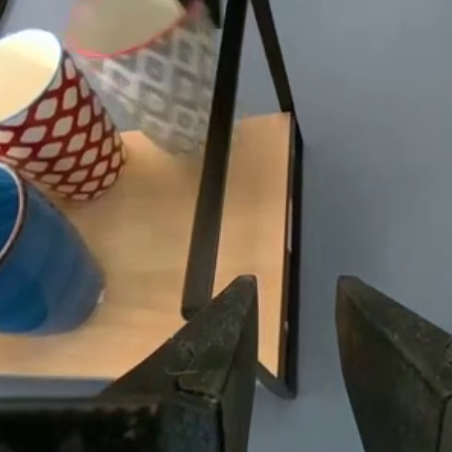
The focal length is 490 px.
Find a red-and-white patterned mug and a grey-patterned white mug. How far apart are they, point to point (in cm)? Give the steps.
Red-and-white patterned mug: at (23, 101), depth ≈ 29.1 cm
Grey-patterned white mug: at (168, 66), depth ≈ 27.8 cm
Offset across the image ≈ 9.0 cm
Depth offset = 29.1 − 27.8 = 1.3 cm
Distance = √(offset across the image² + depth offset²) = √(9.0² + 1.3²) = 9.1 cm
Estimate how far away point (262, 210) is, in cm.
33.8
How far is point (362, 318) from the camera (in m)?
0.085
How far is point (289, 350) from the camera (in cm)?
31.9
